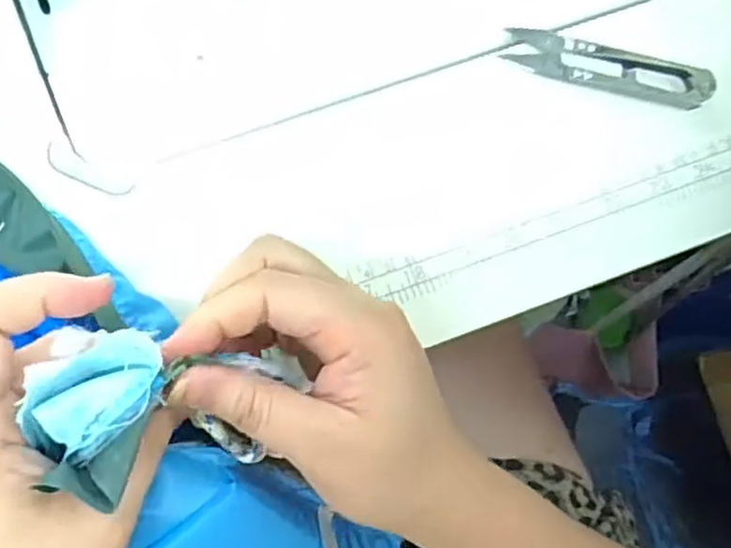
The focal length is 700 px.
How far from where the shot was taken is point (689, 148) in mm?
368

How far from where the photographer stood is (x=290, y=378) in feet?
0.749

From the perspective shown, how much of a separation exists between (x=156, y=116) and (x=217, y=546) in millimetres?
191

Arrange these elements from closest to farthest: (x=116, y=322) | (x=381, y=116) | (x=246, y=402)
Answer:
(x=246, y=402), (x=116, y=322), (x=381, y=116)

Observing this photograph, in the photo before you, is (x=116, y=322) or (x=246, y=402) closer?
(x=246, y=402)

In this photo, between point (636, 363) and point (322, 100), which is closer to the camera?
point (322, 100)

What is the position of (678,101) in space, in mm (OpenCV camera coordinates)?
(151, -83, 368)

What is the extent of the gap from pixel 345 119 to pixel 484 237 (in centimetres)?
8.5

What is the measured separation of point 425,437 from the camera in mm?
227

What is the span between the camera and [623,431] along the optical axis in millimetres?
801

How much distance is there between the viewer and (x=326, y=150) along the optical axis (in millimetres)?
334

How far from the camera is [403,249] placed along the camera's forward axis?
1.058 feet

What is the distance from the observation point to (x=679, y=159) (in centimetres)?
36.4

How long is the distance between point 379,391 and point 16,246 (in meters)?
0.168

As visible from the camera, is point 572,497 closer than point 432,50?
No

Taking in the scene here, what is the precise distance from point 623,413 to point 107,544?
73.2 cm

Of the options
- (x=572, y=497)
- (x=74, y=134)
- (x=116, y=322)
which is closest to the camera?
(x=116, y=322)

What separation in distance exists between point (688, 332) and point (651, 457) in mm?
146

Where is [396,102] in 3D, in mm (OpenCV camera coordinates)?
(13, -81, 347)

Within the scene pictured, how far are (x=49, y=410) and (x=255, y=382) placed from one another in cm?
6.2

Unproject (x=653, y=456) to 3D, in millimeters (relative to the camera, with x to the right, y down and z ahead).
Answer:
(319, 206, 804)

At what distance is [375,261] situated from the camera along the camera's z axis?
12.56 inches

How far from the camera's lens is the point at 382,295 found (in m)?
0.317
